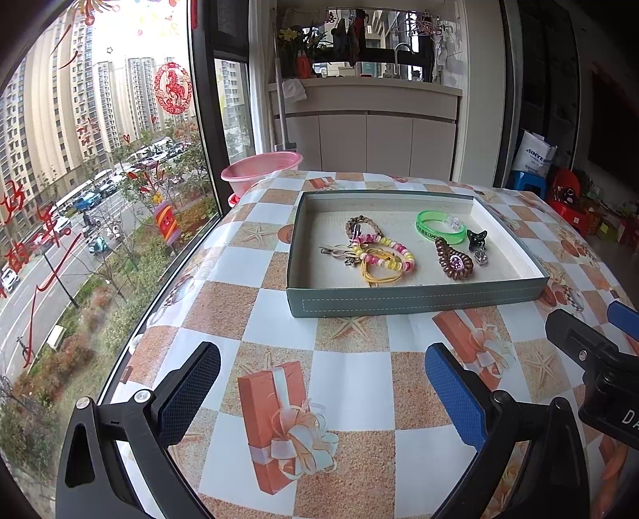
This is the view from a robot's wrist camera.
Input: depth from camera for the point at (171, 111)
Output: Approximately 694 mm.
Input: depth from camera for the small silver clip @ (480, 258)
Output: Approximately 261 mm.
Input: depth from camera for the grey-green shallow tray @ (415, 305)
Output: Approximately 209 mm.
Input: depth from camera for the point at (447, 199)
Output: Approximately 353 mm.
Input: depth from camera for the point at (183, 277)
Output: Approximately 265 mm.
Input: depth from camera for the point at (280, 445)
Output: Approximately 134 mm.
